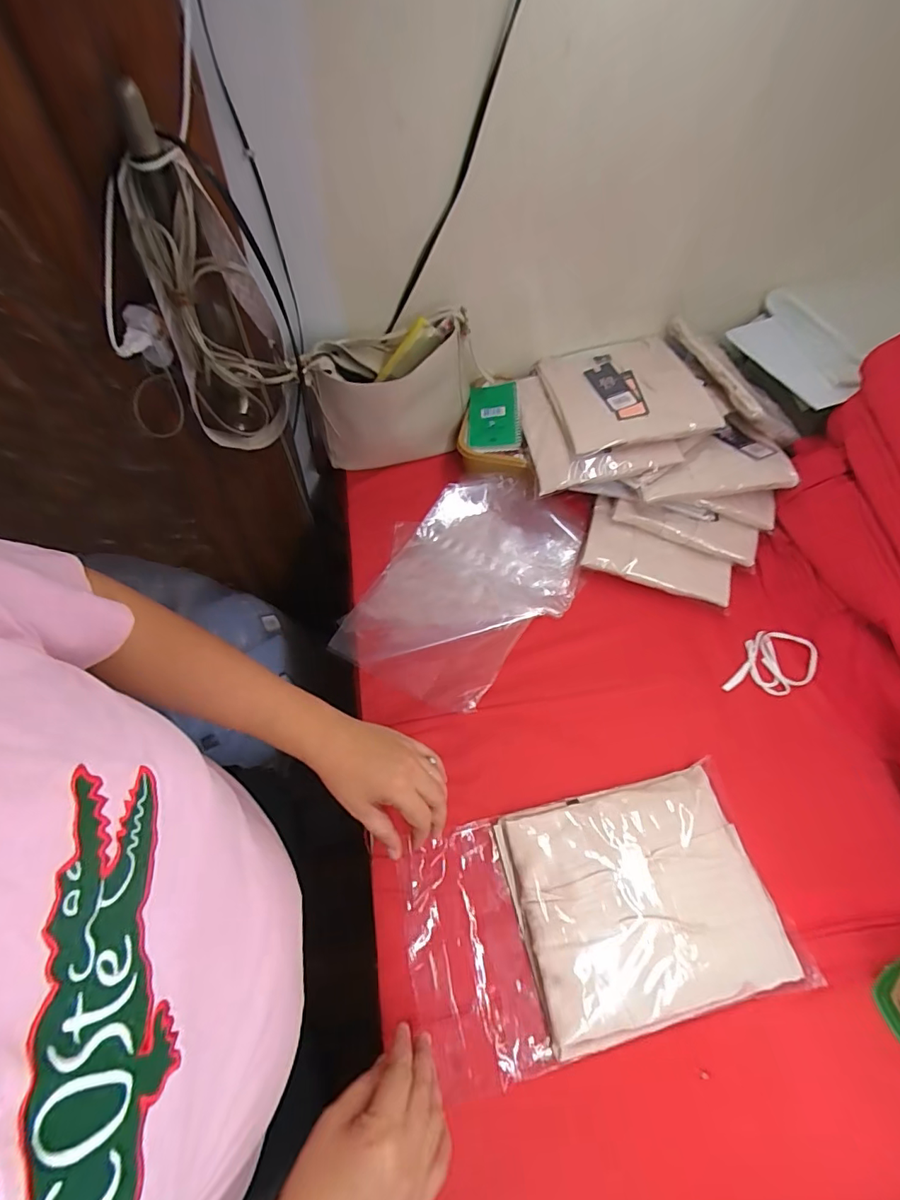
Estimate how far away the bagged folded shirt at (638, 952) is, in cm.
50.8
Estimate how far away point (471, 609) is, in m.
0.696
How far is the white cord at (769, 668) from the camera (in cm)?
66.4
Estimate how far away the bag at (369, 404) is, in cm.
77.0
